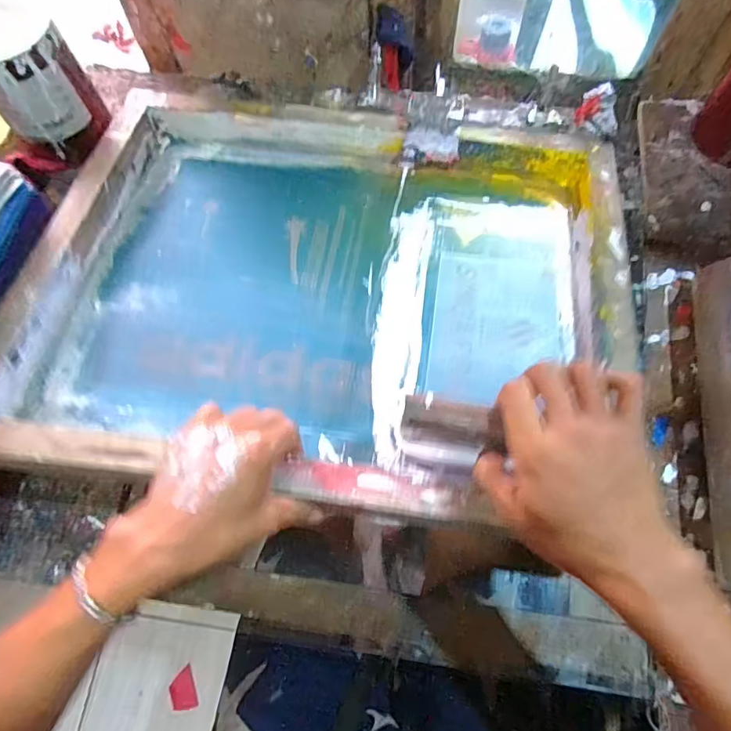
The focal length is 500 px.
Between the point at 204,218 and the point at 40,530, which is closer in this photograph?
the point at 40,530

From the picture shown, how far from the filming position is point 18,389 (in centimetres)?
44.1

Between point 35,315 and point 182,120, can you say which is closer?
point 35,315

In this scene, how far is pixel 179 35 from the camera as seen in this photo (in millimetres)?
705

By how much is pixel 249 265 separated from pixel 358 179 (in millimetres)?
169

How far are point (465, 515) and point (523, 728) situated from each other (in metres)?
0.23

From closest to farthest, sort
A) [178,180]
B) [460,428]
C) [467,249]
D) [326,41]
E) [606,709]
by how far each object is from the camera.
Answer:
[460,428]
[606,709]
[467,249]
[178,180]
[326,41]

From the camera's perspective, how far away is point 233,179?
601 mm

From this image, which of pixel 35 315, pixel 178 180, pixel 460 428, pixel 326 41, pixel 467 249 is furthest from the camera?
pixel 326 41

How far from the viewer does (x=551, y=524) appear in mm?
273

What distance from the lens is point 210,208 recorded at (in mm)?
581

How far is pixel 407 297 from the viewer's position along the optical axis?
1.680 feet

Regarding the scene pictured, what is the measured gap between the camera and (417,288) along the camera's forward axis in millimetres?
517

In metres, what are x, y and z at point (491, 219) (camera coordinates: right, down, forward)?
(0.140, -0.157, 0.562)

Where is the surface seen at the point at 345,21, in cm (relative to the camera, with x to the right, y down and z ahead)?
(-2.2, -42.0, 66.3)

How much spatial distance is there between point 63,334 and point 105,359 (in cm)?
4.6

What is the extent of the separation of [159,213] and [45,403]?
0.802ft

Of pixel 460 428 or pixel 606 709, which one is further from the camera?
pixel 606 709

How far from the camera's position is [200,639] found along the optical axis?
96.4 centimetres

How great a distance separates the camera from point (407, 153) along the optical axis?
0.59 meters

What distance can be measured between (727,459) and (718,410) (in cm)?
4.7

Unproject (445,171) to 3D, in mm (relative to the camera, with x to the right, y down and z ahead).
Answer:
(94, -220, 599)

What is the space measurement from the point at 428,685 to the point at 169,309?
446 millimetres
